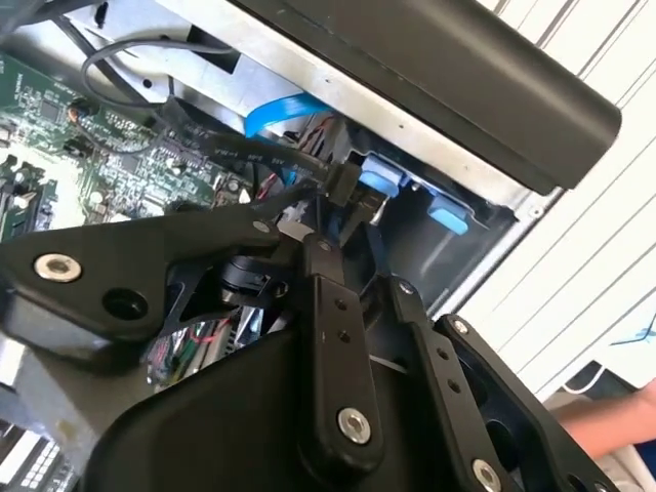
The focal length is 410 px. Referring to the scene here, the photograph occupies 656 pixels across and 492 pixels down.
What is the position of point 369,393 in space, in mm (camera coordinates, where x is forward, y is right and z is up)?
(74, 8, -27)

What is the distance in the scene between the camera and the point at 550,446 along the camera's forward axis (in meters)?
0.084

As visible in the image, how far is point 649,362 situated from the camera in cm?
56.0

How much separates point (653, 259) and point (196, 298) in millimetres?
411

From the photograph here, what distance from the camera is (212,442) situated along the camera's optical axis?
0.060 metres

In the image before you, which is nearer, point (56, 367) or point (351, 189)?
point (56, 367)

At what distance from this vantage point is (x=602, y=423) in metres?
0.580

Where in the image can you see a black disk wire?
(220, 150)

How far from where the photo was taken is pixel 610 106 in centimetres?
14.0

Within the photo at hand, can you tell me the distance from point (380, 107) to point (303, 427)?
0.102 metres

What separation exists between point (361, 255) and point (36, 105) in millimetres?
271

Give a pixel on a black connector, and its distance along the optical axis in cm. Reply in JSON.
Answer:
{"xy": [343, 185], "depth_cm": 13.1}

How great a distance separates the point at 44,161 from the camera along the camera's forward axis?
0.969 feet

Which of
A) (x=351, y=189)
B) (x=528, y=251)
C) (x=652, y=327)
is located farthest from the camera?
(x=652, y=327)

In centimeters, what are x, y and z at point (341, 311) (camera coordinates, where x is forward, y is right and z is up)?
(9.2, 0.3, -1.5)

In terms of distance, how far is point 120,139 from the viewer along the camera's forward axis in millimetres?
288

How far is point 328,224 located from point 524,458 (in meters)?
0.091

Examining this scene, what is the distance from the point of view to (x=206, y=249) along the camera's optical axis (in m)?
0.093

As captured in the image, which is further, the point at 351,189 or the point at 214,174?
the point at 214,174
